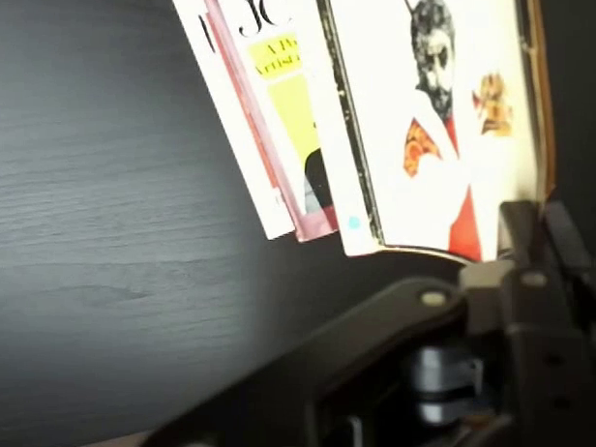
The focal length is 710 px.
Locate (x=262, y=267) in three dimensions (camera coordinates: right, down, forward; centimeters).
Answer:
(-2.1, 2.7, 45.8)

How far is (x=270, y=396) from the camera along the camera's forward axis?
9.9 cm

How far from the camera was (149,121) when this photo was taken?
416 mm

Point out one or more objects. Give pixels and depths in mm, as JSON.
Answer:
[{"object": "larger white book", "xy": [202, 40], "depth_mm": 403}]

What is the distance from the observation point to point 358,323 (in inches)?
4.49

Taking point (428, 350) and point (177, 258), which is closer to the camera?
point (428, 350)

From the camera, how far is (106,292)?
44.4cm

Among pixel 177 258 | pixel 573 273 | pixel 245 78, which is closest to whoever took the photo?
pixel 573 273

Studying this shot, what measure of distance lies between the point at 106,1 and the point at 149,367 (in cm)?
22.1

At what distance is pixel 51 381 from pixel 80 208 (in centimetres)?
10.9

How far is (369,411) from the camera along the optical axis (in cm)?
10.8

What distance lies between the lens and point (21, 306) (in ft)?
1.44

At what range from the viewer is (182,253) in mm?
446

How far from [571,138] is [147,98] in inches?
11.05

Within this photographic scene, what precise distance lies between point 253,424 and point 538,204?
92mm

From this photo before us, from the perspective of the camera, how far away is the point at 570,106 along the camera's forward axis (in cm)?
46.5

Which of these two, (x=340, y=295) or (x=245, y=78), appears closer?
(x=245, y=78)

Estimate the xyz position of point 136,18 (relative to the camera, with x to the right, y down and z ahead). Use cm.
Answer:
(-8.6, -11.2, 39.7)
